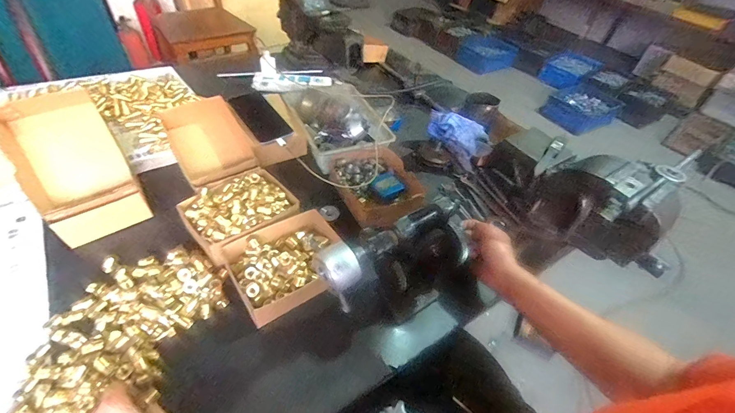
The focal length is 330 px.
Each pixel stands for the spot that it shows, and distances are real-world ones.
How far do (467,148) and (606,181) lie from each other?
0.262m

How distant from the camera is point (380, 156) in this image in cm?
68.4

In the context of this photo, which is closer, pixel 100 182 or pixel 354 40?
pixel 100 182

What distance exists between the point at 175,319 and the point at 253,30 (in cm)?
162.4

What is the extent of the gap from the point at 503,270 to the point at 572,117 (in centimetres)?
247.0

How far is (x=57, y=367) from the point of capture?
1.270 ft

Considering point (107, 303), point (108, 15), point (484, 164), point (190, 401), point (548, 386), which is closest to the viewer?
point (190, 401)

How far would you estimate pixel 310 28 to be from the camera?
96.4 cm

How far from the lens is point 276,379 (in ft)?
1.414

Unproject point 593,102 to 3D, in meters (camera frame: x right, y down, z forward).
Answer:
(1.635, -0.756, 2.378)

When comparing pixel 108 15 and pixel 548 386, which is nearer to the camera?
pixel 548 386

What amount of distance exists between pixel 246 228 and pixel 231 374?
202 millimetres

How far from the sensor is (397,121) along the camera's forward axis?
0.831 meters

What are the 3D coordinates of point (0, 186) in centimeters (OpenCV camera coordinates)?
(-64.1, -3.4, 57.5)

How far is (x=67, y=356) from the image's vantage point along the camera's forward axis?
0.396 meters

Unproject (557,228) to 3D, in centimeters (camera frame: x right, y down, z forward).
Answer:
(35.3, 4.1, 61.1)

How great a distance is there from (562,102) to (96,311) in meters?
2.787

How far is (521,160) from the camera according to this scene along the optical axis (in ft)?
2.053

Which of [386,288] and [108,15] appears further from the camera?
[108,15]

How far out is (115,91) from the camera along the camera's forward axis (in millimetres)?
795

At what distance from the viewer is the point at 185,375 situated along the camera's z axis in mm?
408

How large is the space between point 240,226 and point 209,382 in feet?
0.694

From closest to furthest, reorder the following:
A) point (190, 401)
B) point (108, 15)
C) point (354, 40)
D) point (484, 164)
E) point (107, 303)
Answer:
point (190, 401), point (107, 303), point (484, 164), point (354, 40), point (108, 15)
